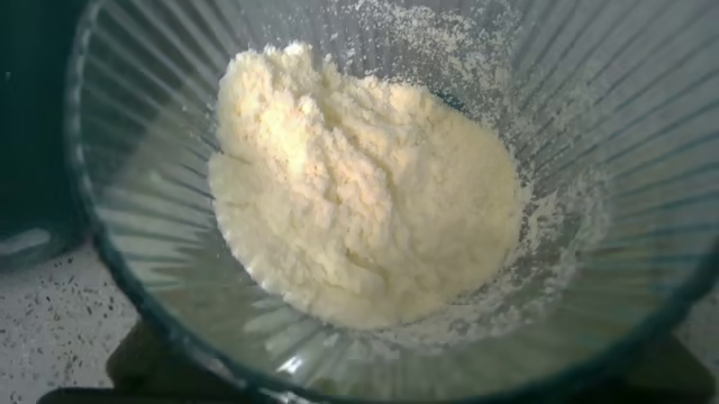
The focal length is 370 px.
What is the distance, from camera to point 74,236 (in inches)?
6.20

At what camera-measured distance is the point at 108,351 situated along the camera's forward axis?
0.15m

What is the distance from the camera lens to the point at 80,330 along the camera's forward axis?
6.19 inches

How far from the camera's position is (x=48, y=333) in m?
0.16

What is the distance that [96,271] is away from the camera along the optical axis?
0.533ft

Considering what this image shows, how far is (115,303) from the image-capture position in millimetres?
158

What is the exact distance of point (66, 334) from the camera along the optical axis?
0.516 feet

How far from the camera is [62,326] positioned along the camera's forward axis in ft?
0.52

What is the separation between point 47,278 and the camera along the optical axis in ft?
0.54
